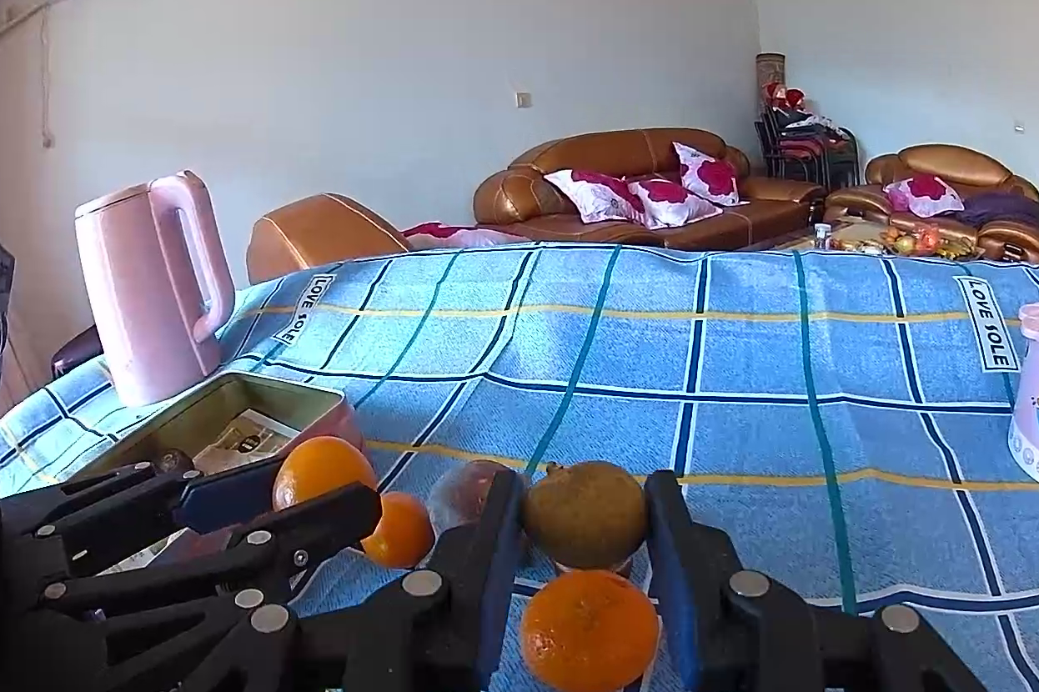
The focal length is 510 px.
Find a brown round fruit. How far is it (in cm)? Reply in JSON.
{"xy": [584, 513], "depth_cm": 10.5}
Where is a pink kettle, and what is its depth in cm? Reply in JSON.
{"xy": [144, 280], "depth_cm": 35.9}
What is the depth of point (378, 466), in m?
0.28
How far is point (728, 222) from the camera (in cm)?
253.7
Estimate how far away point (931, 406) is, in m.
0.27
